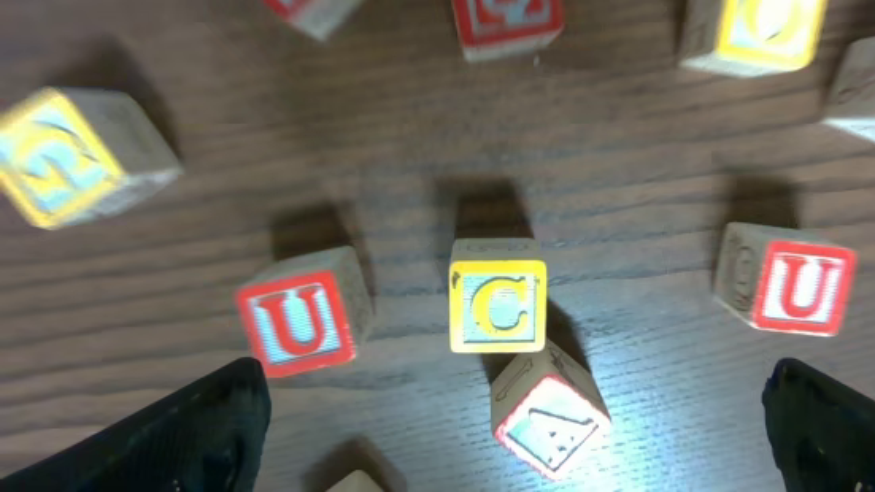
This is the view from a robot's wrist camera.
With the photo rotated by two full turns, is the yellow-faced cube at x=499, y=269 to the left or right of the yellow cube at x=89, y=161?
right
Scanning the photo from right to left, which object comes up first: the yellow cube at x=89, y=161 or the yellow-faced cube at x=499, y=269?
the yellow-faced cube
